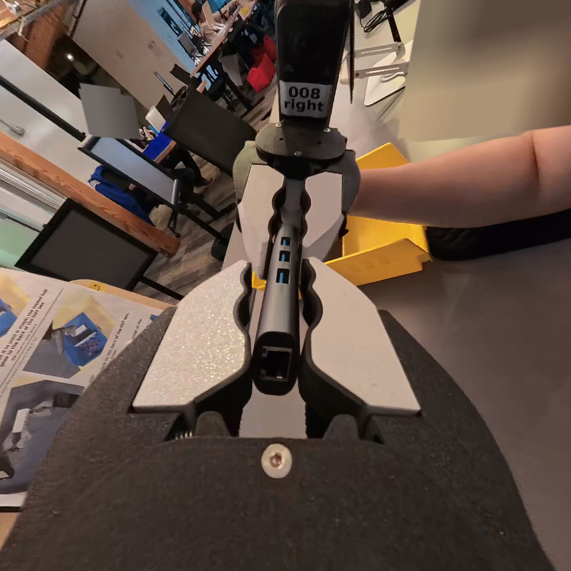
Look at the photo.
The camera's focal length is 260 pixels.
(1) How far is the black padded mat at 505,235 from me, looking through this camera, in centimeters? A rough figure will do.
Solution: 34 cm.
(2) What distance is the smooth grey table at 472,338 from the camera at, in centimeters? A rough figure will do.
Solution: 33 cm.
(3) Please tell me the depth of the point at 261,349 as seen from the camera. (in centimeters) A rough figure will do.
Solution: 9 cm.
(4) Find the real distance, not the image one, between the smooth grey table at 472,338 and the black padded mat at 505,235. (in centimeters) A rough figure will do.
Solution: 14 cm.
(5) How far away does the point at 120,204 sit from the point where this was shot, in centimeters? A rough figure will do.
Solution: 292 cm.
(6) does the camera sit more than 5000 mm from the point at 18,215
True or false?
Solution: False.
